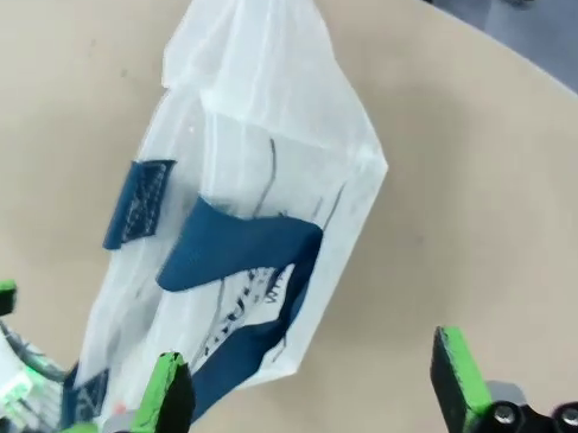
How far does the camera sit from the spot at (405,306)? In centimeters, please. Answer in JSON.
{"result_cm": 42.5}

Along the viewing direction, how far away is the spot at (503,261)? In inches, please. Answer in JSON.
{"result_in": 15.5}

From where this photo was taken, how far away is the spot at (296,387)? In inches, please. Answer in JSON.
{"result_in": 18.4}

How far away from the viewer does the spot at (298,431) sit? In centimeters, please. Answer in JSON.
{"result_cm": 47.3}

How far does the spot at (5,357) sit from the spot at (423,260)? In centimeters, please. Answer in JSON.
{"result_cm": 94.3}

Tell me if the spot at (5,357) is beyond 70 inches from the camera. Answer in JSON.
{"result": false}

